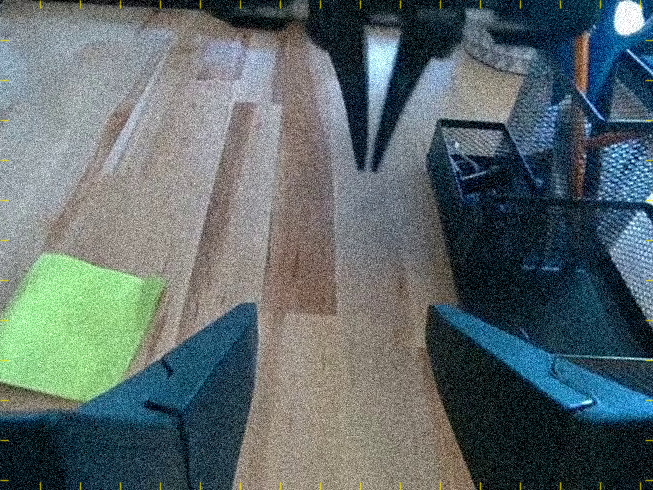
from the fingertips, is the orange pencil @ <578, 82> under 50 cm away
Yes.
